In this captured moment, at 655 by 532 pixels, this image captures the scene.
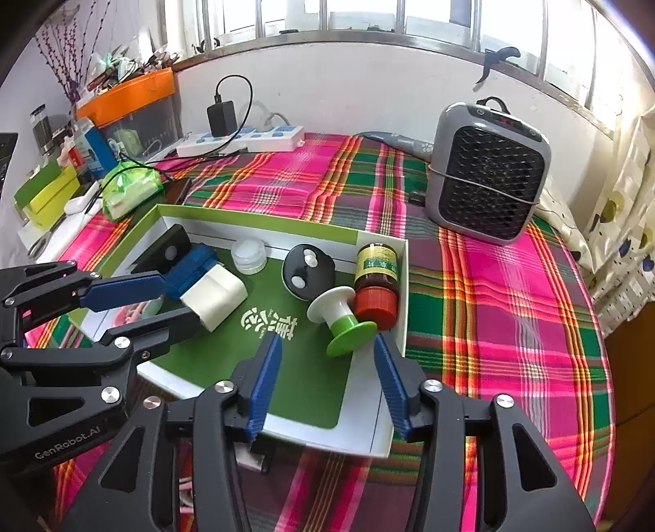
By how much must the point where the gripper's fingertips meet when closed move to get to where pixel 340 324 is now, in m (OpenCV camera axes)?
(0.008, -0.008, 0.014)

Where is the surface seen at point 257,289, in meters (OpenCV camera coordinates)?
(-0.052, 0.011, 0.187)

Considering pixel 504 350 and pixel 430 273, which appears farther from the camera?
pixel 430 273

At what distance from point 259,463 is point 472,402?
0.110 m

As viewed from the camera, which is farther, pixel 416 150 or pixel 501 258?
pixel 416 150

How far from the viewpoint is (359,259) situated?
0.178m

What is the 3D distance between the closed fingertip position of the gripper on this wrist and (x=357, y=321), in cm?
3.2

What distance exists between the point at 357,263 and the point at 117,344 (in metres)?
0.155

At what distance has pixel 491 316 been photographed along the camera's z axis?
0.171m

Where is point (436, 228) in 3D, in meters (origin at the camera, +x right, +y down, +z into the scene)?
(0.113, -0.047, 0.237)

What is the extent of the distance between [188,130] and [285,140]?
0.381 meters

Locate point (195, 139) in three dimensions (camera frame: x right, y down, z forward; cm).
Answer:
(-26.3, -27.2, 40.5)

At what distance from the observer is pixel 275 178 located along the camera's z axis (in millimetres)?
311

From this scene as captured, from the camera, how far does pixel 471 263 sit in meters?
0.209

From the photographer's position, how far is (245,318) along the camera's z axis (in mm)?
170

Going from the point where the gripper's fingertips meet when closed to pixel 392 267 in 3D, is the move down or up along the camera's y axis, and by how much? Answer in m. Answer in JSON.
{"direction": "up", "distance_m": 0.042}

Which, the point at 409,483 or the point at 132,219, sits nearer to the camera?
the point at 409,483

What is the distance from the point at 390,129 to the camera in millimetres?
411

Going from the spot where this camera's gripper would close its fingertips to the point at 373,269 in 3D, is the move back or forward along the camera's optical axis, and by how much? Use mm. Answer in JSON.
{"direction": "forward", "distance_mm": 34}

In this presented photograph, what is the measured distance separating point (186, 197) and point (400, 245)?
0.274 meters

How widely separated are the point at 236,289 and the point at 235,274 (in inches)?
1.36

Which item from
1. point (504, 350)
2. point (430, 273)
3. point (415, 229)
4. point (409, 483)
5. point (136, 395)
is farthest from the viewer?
point (415, 229)

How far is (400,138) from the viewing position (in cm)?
36.6

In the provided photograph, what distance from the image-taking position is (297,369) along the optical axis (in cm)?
14.9

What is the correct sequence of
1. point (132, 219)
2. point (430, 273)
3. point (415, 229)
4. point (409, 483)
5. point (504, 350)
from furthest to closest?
point (132, 219), point (415, 229), point (430, 273), point (504, 350), point (409, 483)

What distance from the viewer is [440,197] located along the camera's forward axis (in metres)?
0.212

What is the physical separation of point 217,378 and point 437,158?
25.0cm
